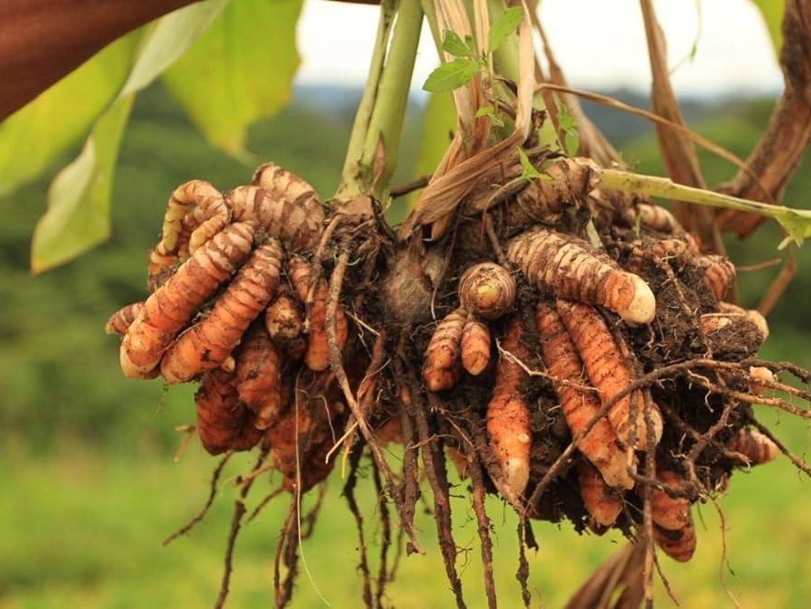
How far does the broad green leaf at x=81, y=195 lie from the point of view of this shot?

79.3 cm.

